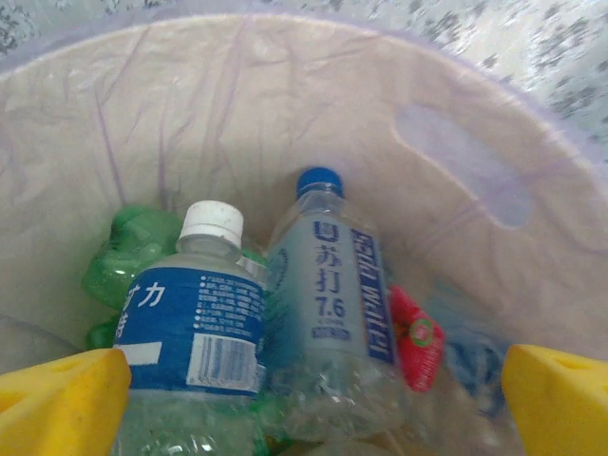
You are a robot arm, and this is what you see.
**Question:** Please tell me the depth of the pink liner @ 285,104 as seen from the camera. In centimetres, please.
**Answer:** It's roughly 22.2 centimetres from the lens.

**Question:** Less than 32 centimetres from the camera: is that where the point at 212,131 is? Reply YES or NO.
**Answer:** YES.

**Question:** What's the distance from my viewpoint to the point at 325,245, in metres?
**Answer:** Close to 0.190 metres.

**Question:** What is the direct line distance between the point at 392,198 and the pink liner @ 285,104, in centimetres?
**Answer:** My estimate is 9.0 centimetres.

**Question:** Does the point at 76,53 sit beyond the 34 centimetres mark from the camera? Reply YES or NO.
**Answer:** NO.

